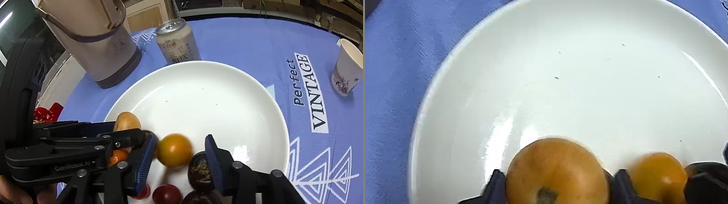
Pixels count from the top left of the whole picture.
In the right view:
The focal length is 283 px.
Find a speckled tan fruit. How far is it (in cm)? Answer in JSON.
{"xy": [557, 189], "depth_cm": 10.6}
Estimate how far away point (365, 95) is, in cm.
16.0
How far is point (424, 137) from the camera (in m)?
0.13
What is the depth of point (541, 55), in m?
0.19
